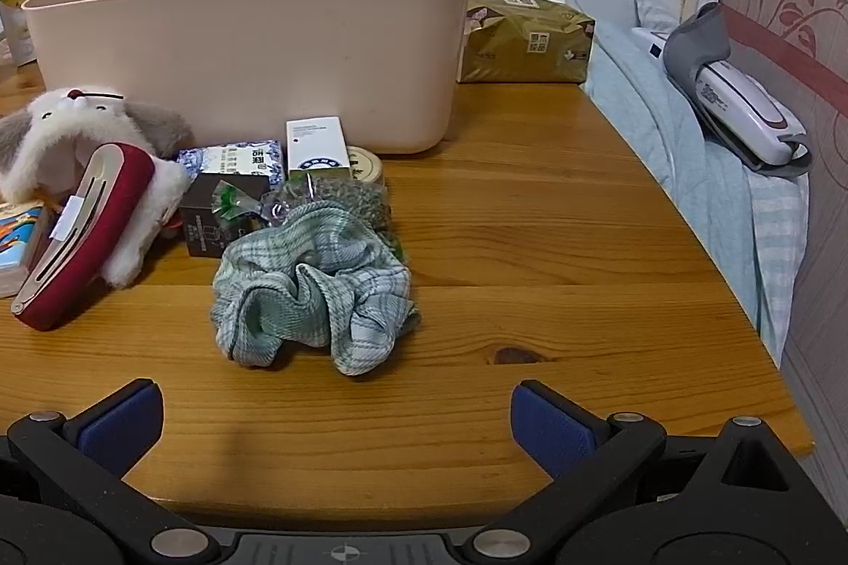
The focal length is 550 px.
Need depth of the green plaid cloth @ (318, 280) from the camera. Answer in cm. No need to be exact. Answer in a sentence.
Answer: The camera is separated from the green plaid cloth @ (318, 280) by 21 cm.
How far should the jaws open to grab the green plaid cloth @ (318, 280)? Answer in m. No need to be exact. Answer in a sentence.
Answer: Side to side, the width of the green plaid cloth @ (318, 280) is about 0.09 m.
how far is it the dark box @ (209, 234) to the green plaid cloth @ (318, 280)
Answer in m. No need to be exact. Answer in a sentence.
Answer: As the crow flies, the dark box @ (209, 234) to the green plaid cloth @ (318, 280) is 0.08 m.
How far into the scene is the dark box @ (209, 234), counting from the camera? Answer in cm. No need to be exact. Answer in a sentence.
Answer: The dark box @ (209, 234) has a depth from the camera of 27 cm.
